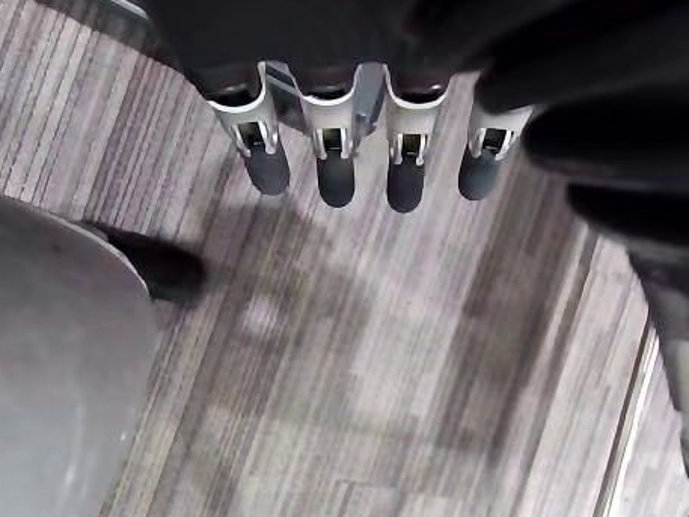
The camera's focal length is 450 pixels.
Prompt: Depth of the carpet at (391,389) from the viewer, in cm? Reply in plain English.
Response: The carpet at (391,389) is at a depth of 69 cm.

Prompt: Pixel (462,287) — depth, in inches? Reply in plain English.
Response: In camera coordinates, pixel (462,287) has a depth of 29 in.

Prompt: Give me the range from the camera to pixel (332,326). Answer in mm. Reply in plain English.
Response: The distance between the lens and pixel (332,326) is 663 mm.

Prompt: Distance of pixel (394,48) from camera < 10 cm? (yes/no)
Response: Yes.

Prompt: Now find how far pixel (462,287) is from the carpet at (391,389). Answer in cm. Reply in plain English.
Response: Between the carpet at (391,389) and pixel (462,287), the distance is 20 cm.

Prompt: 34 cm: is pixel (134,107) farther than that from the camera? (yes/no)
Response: Yes.

